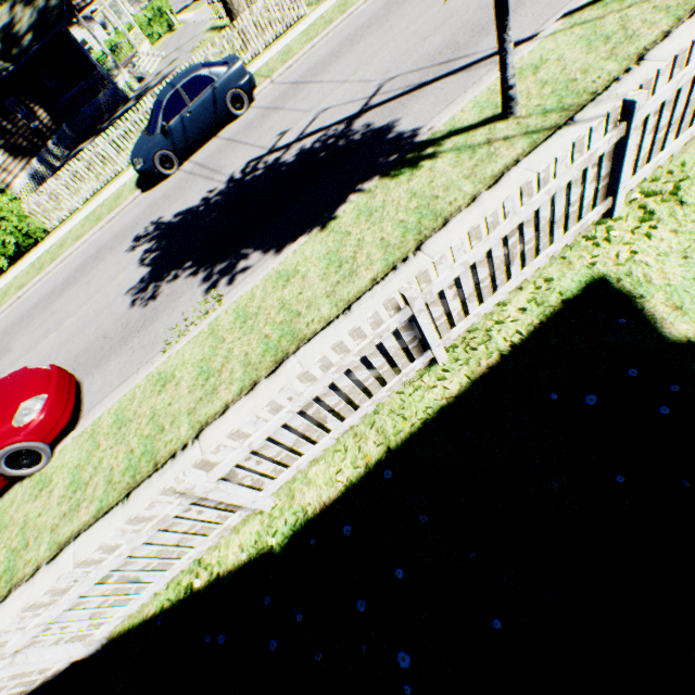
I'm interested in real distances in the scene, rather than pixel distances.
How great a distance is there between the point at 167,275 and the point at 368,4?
11595mm

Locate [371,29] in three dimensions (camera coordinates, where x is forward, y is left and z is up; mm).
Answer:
(10281, -723, 9398)

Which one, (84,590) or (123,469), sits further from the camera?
(123,469)

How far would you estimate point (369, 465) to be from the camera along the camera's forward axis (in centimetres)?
366

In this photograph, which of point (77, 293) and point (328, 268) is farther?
point (77, 293)

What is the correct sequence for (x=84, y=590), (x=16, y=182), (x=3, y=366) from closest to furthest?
(x=84, y=590)
(x=3, y=366)
(x=16, y=182)

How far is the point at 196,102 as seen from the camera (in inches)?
422

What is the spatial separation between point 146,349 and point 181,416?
94.3 inches

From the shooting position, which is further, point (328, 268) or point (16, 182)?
point (16, 182)

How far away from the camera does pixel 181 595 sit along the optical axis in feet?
12.6

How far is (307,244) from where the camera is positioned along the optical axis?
5984 mm

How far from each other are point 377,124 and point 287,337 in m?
5.27

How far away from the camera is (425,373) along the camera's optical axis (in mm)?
3895

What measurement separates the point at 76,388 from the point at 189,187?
661 centimetres

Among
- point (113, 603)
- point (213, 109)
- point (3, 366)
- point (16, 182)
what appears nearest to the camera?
point (113, 603)

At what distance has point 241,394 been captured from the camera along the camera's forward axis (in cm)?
486

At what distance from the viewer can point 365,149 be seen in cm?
699

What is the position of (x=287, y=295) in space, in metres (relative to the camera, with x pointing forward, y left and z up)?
(5.52, 0.96, 0.82)

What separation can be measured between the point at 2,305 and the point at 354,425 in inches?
580

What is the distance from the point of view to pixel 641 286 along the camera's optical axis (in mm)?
3389

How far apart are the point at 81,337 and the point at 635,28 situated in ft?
39.1

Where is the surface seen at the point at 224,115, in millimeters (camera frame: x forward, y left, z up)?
(11273, 3999, 7521)

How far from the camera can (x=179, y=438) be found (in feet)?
16.3
